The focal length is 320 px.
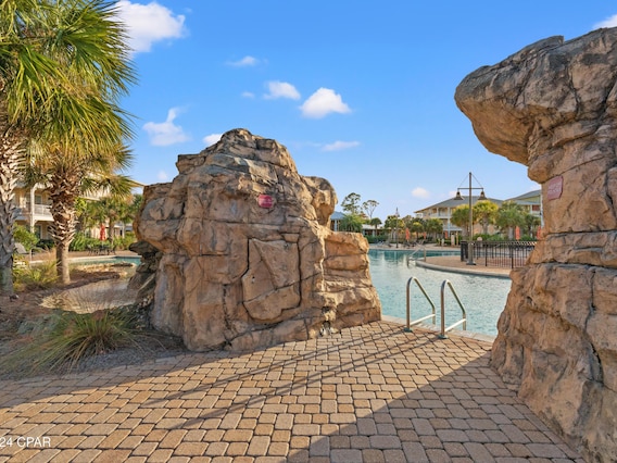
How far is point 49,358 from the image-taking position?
427 centimetres

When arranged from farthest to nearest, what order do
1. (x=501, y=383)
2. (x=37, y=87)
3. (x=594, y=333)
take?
(x=37, y=87) > (x=501, y=383) > (x=594, y=333)

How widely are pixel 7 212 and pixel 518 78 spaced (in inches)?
414

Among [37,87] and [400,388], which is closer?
[400,388]

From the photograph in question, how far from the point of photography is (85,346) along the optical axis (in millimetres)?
4484

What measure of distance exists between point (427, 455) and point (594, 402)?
4.52 ft

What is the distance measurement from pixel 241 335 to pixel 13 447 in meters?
2.52

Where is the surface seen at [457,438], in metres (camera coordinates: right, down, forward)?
(1.25, 1.72, 2.64)

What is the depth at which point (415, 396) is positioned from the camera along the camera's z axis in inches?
132

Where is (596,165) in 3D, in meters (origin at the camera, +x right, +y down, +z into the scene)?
(2.53, -0.57, 2.73)

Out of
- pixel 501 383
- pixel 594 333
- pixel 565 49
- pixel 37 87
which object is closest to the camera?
pixel 594 333

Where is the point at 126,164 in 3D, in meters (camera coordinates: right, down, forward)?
(-6.47, -2.38, 11.85)

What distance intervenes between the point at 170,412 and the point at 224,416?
0.54 meters

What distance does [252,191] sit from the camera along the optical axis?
5.09 m

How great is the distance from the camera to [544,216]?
334 centimetres

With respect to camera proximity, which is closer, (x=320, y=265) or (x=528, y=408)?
(x=528, y=408)

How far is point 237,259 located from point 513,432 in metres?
3.81

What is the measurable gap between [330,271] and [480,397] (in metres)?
3.25

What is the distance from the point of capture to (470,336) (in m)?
5.24

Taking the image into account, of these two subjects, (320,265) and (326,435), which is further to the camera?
(320,265)

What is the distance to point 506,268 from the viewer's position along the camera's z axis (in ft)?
49.1

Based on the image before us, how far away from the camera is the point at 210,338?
4711 millimetres

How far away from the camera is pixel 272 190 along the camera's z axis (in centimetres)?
537
